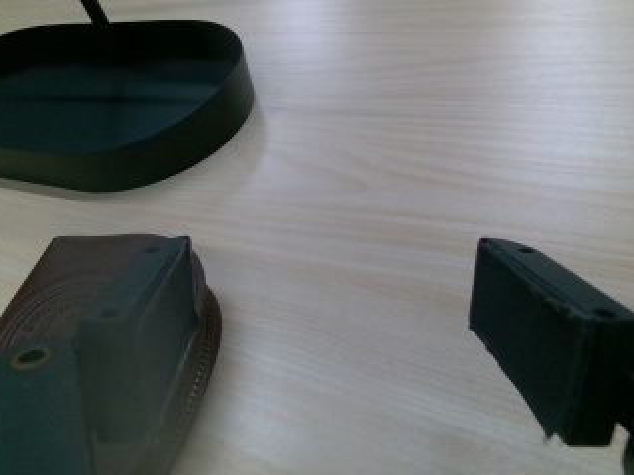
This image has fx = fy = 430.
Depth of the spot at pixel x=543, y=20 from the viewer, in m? Somewhere near 0.296 m.
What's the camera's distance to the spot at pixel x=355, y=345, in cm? 16.4 cm or so.
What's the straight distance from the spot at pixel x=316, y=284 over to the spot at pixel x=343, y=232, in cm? Best guess: 3.0 cm.
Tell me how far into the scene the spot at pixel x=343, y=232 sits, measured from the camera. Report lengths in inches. It's 7.9 in away.
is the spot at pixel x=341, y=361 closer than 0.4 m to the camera Yes.
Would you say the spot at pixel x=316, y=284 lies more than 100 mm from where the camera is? Yes.
